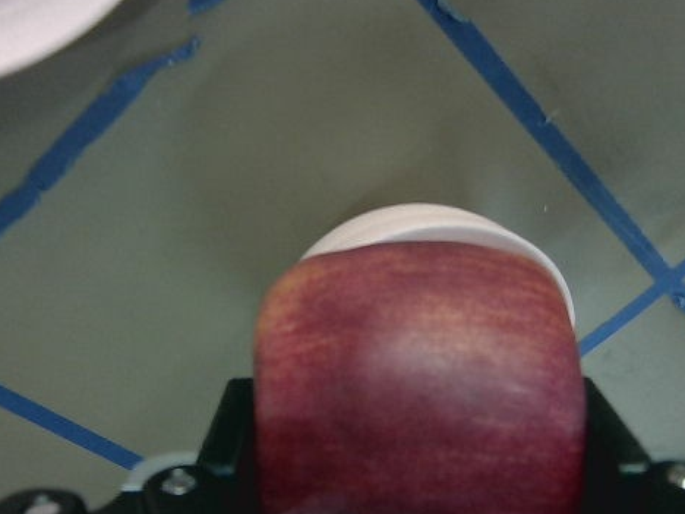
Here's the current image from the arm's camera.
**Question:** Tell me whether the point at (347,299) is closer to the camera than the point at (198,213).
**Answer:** yes

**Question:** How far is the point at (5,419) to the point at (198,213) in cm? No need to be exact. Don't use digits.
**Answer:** thirteen centimetres

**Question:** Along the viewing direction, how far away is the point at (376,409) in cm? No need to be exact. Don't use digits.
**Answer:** twelve centimetres

